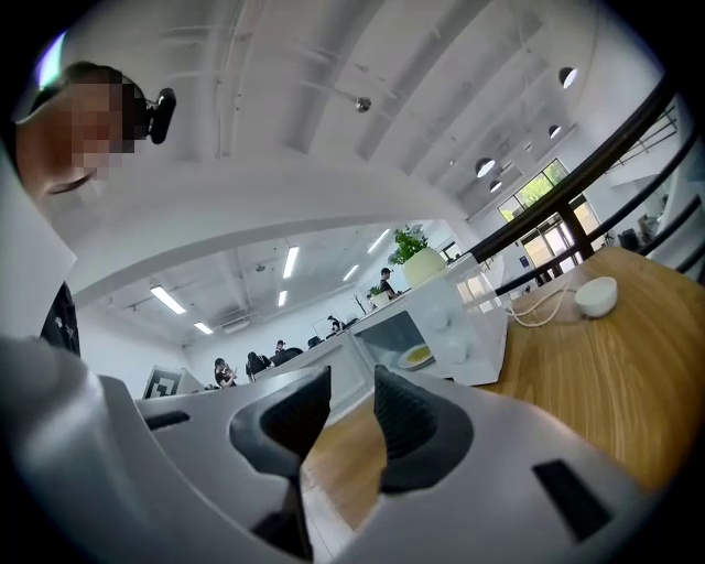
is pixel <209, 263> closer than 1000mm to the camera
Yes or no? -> no
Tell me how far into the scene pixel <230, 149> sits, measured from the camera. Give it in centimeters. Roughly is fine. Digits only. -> 138
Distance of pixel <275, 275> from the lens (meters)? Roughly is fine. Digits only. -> 4.29
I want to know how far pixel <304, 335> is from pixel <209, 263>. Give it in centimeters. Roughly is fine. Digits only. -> 364
